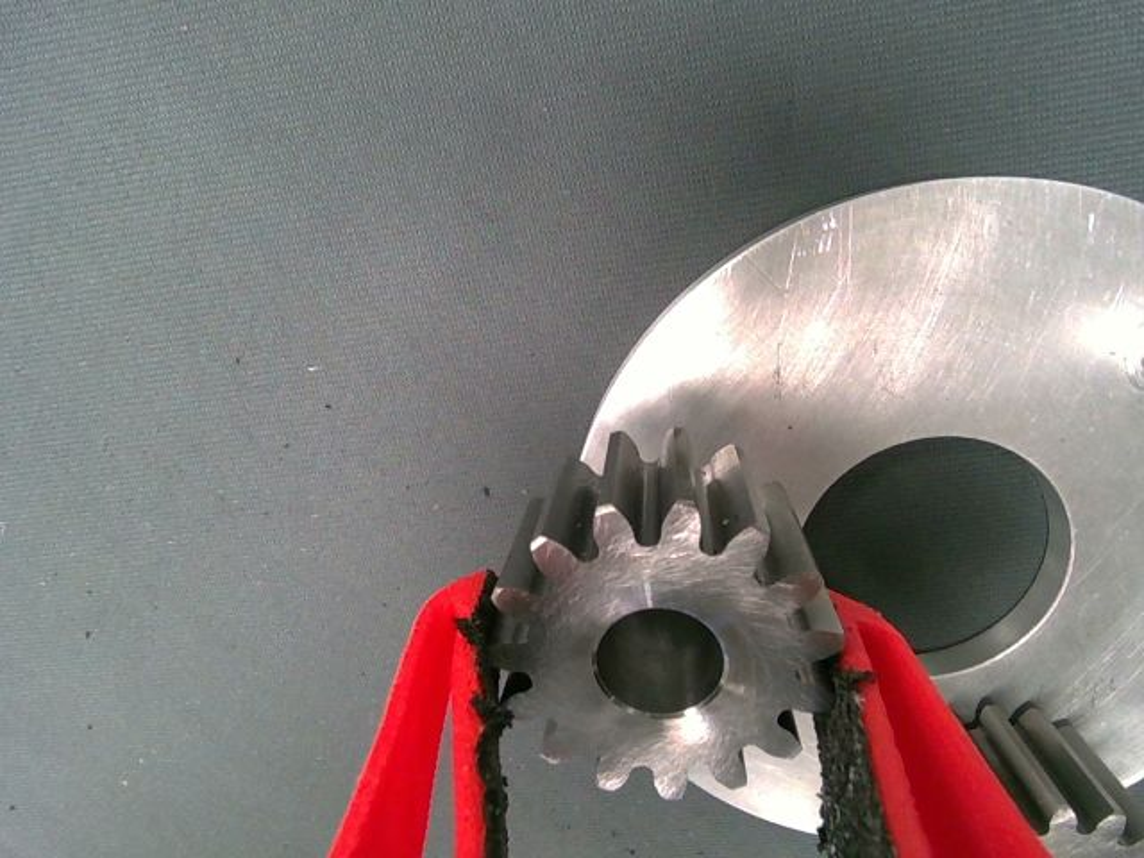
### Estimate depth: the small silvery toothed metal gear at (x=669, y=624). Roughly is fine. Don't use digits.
Three inches.

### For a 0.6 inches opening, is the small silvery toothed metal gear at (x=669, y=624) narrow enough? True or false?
False.

